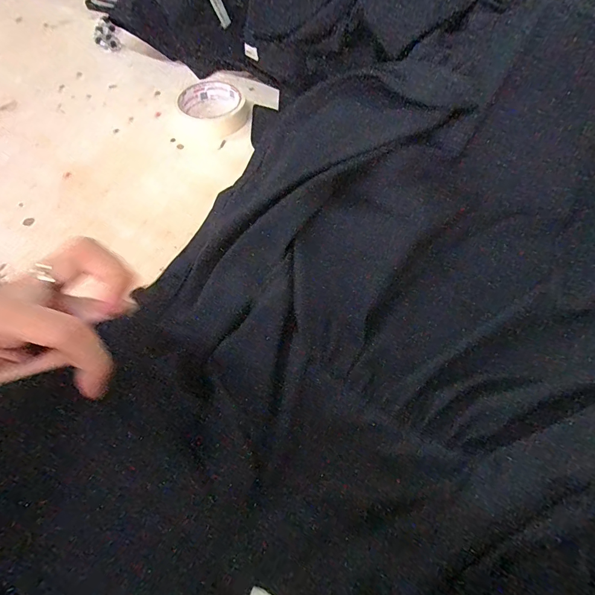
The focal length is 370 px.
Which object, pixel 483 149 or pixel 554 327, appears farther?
pixel 483 149

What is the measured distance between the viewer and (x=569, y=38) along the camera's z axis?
428 mm

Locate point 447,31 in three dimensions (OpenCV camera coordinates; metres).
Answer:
(0.192, -0.341, 0.480)

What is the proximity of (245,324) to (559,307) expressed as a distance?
273 mm

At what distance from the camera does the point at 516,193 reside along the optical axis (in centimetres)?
38.3

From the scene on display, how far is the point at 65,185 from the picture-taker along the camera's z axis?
438 millimetres

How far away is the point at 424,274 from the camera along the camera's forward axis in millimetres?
345

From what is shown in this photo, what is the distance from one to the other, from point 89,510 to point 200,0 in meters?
0.633

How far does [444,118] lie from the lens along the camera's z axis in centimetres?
39.6

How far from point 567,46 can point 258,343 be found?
48.5cm

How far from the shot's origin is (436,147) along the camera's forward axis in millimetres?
387

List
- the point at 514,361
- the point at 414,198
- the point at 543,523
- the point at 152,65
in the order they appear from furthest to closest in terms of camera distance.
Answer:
the point at 152,65 → the point at 414,198 → the point at 514,361 → the point at 543,523

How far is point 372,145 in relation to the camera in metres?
0.373

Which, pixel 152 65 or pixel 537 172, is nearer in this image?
pixel 537 172

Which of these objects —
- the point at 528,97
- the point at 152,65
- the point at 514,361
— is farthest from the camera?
the point at 152,65

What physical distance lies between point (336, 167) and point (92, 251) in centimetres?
23.8

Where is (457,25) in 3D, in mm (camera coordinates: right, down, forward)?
(206, -351, 482)

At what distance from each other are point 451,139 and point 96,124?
0.440 meters

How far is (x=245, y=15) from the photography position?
0.509 meters

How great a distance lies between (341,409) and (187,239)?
0.232 metres

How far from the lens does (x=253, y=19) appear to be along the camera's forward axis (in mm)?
504

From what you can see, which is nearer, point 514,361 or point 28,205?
point 514,361

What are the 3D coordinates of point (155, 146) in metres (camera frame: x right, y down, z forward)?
(-0.179, -0.190, 0.472)
